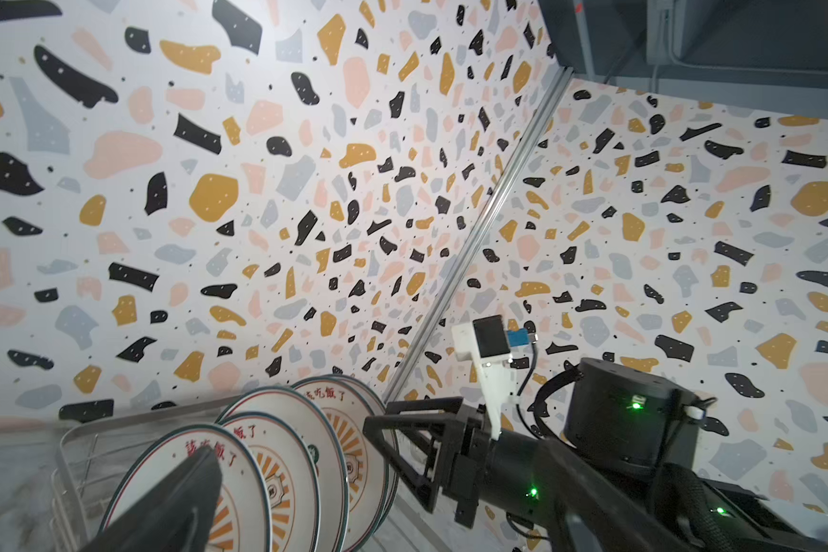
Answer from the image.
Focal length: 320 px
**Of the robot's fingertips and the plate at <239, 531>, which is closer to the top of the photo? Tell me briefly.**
The robot's fingertips are closer to the top edge than the plate at <239, 531>.

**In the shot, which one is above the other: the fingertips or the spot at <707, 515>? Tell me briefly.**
In the shot, the fingertips are above the spot at <707, 515>.

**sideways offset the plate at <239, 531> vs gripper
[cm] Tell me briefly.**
About 11.1 centimetres to the left.

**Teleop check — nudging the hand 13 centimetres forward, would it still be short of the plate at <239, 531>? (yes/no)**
no

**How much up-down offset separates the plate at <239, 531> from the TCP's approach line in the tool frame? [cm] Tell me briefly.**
20.6 centimetres down.

